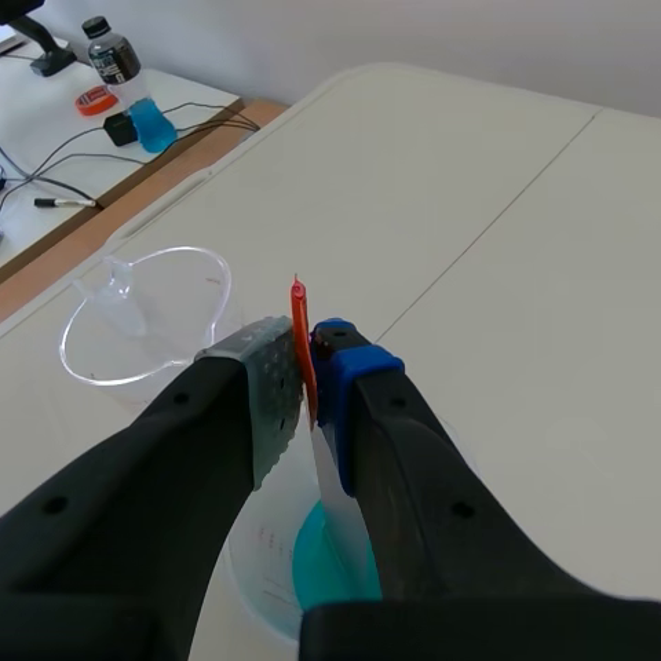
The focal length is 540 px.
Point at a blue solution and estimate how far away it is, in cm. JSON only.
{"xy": [154, 130], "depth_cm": 97.4}
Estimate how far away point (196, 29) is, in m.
1.021
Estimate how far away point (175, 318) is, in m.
0.333
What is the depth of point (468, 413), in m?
0.294
